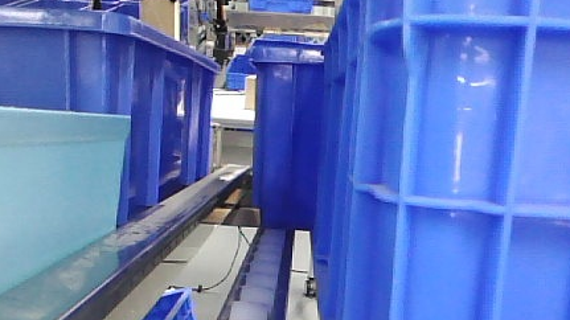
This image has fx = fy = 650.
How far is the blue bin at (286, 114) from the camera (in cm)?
65.3
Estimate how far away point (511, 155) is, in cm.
19.0
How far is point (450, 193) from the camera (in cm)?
19.7
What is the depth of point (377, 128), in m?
0.217
